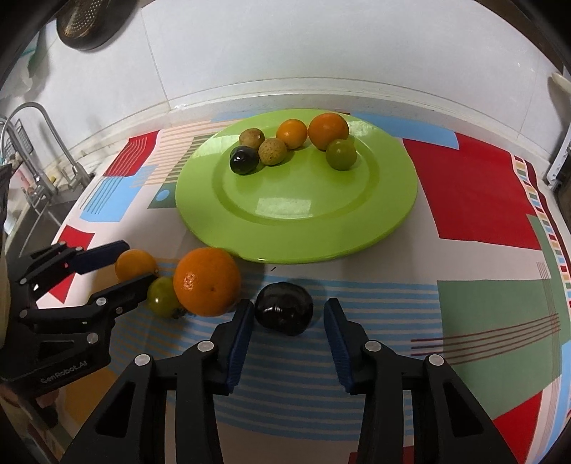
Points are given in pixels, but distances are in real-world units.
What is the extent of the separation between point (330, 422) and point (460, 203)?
0.701ft

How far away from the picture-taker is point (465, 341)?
0.101 m

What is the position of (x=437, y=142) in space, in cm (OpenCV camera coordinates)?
(19.4, -13.5, 21.5)

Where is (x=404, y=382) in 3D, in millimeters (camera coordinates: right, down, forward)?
(43, 51, 62)

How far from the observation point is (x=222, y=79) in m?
0.232

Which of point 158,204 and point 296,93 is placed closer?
point 158,204

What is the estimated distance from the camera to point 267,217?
0.542 ft

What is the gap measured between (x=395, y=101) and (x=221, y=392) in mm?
326

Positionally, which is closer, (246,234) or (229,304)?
(229,304)

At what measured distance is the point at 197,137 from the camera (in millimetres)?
263

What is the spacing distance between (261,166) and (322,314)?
0.489ft

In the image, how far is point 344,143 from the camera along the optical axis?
17.7 centimetres

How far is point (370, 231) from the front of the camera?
5.30 inches

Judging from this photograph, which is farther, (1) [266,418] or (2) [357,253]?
(2) [357,253]

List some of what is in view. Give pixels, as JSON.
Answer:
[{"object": "mat", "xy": [482, 186]}]

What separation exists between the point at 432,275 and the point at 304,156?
0.159 m

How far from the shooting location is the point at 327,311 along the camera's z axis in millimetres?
109

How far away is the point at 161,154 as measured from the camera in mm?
262
